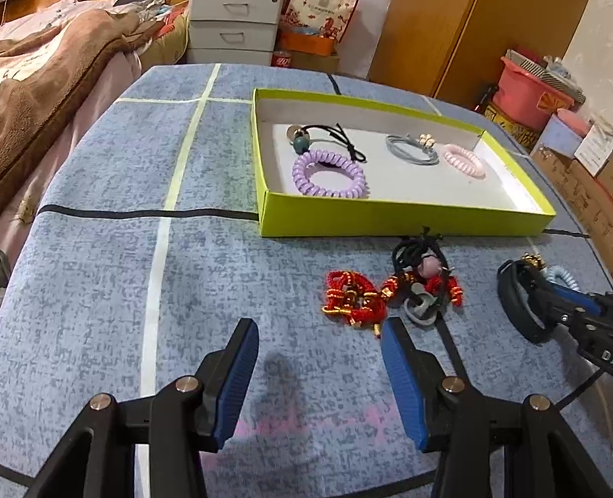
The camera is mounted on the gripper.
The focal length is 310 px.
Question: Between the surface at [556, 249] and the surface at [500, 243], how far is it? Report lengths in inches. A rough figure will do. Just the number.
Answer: 4

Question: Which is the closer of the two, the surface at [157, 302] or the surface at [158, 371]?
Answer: surface at [158, 371]

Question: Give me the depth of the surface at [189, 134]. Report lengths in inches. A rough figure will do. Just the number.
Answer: 9

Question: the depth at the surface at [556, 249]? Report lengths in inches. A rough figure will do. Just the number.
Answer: 10

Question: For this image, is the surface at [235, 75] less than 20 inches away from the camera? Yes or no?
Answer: Yes.

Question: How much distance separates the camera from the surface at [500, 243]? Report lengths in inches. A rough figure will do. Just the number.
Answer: 9

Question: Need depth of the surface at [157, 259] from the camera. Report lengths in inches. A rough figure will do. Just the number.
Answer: 6

